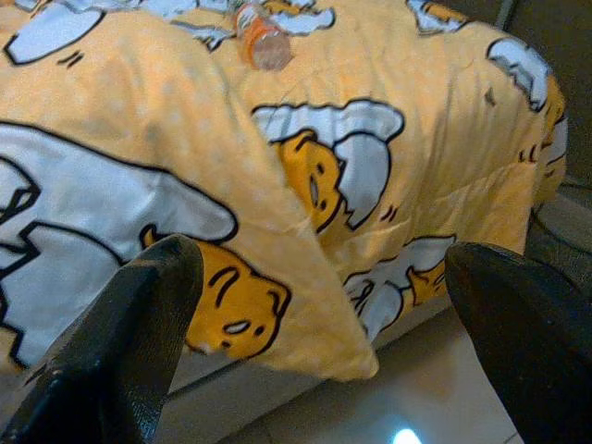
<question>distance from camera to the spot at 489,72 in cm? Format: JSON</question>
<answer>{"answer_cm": 49.9}</answer>
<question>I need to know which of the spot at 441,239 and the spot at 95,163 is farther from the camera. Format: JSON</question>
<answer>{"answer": "spot at 441,239"}</answer>
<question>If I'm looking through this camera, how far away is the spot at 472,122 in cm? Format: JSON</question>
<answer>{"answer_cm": 48.0}</answer>
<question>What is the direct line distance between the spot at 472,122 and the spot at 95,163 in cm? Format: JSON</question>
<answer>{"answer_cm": 43.5}</answer>
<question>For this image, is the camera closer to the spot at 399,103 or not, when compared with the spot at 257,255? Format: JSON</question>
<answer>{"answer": false}</answer>
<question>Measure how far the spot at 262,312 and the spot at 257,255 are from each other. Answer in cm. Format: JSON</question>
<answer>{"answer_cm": 5.9}</answer>
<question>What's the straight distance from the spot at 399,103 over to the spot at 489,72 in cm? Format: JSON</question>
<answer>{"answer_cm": 16.5}</answer>
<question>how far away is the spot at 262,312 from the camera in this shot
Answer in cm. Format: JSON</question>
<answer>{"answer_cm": 35.6}</answer>
